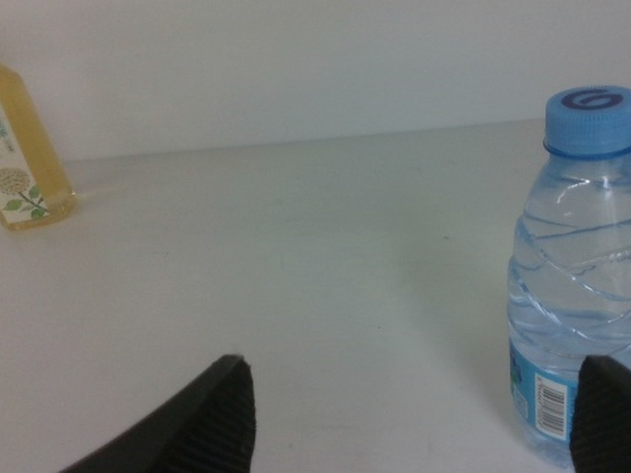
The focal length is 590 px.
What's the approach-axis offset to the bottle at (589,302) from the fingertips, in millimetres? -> 89
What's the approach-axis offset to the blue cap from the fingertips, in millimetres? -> 89
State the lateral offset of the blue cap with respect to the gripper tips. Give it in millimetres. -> right by 58
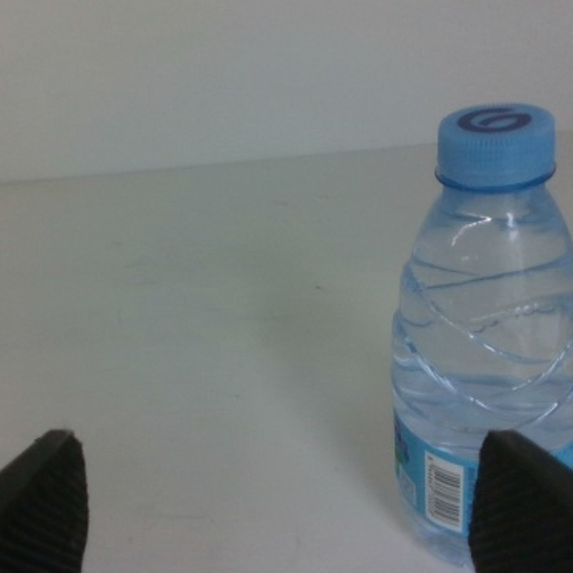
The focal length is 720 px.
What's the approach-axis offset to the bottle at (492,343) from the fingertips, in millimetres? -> 89
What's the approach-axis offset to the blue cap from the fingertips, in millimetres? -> 88
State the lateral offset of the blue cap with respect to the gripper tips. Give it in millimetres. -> right by 58
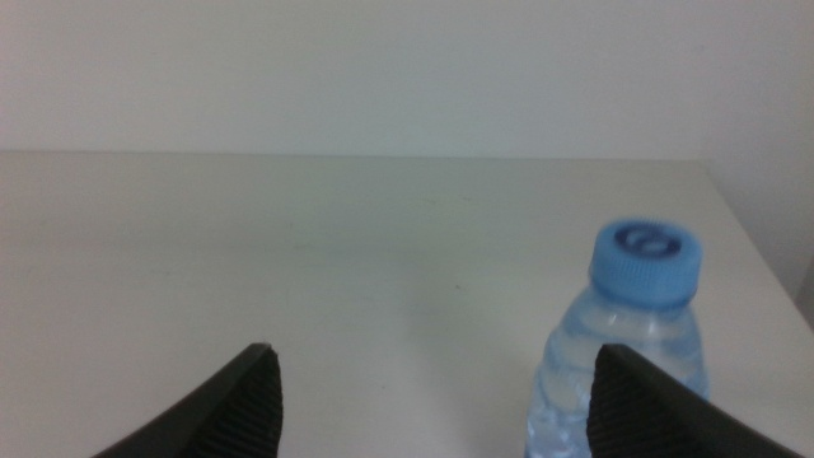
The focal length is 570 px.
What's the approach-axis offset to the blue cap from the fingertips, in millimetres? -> 50
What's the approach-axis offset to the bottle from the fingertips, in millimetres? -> 51
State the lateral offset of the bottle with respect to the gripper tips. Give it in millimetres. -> right by 59
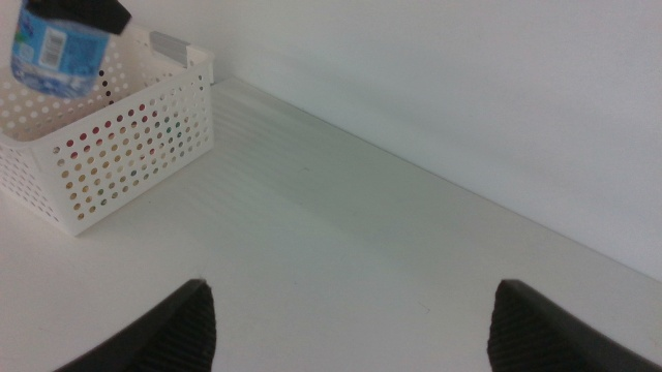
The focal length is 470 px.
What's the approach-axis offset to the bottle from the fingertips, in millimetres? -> 280
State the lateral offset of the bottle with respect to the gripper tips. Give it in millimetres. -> left by 218
